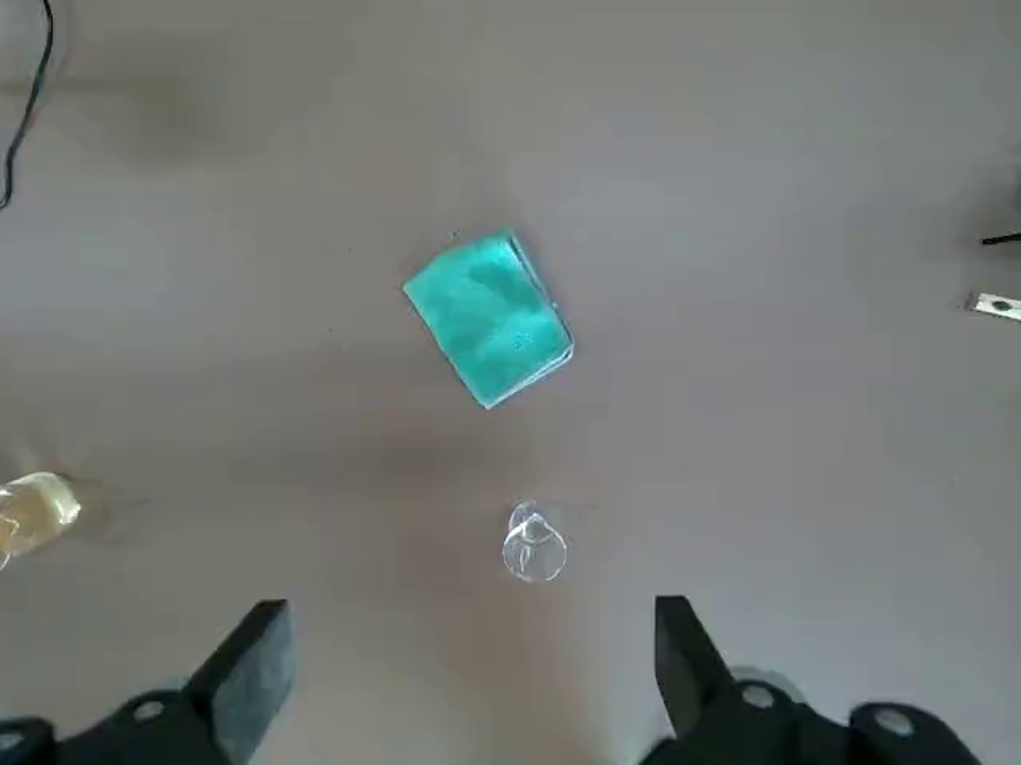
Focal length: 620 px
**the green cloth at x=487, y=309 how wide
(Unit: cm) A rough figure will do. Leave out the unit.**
11

